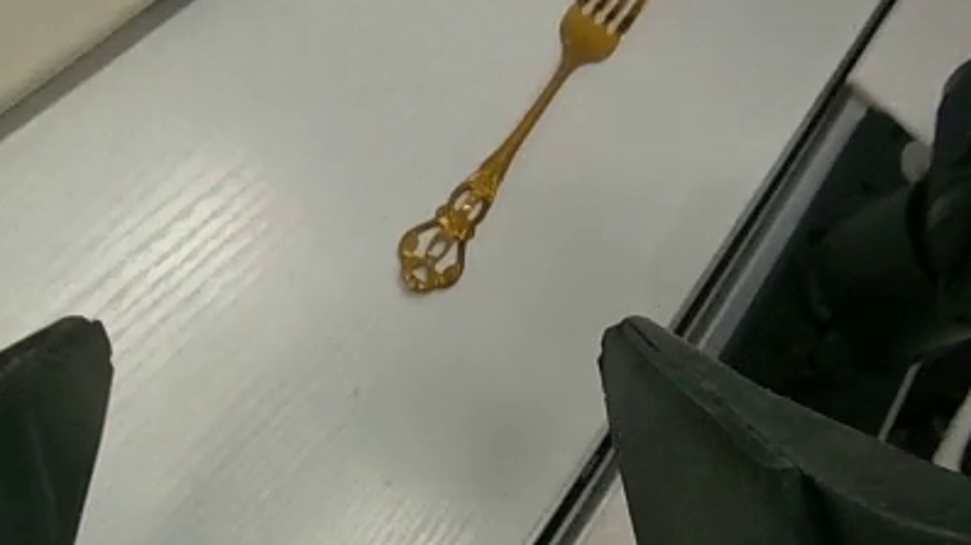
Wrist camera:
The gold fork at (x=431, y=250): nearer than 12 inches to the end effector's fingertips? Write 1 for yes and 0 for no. 1
